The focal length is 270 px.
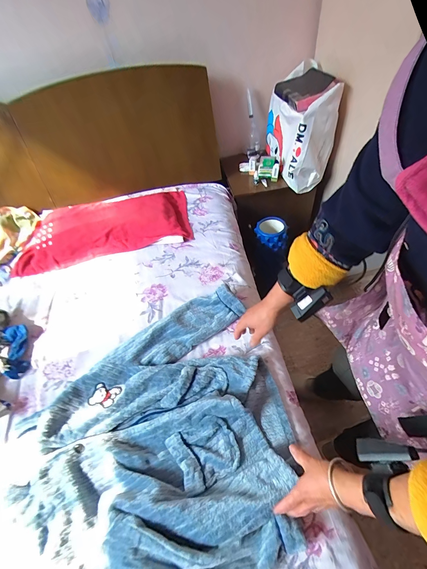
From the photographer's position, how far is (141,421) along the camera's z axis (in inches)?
24.08

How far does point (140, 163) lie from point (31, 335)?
903 millimetres

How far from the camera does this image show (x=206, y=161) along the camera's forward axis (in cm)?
159.3

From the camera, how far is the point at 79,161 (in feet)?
3.469

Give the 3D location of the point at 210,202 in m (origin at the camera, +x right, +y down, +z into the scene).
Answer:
(-0.014, -0.341, 1.131)

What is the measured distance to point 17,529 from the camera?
506mm

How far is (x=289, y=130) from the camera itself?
40.80 inches

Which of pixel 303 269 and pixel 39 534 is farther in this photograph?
pixel 39 534

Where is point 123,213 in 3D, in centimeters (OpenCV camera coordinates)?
(-34.3, -26.9, 104.0)

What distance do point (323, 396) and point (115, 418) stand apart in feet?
2.412

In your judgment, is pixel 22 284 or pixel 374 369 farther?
pixel 22 284

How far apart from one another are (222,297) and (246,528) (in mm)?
488

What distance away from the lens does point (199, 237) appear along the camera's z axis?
1015 mm

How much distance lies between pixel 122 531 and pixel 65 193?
118.6cm

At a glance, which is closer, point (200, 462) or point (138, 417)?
point (200, 462)

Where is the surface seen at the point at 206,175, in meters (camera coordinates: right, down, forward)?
(-0.042, -0.671, 1.680)

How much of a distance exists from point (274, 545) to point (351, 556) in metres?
0.139

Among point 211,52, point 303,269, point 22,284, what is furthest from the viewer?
point 211,52

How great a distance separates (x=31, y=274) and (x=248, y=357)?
0.788m

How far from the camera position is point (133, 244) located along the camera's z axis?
997 millimetres

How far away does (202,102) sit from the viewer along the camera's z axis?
1.172 metres

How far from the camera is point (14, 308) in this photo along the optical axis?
0.856 metres

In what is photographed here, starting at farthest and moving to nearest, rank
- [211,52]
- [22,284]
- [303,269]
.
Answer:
[211,52], [22,284], [303,269]
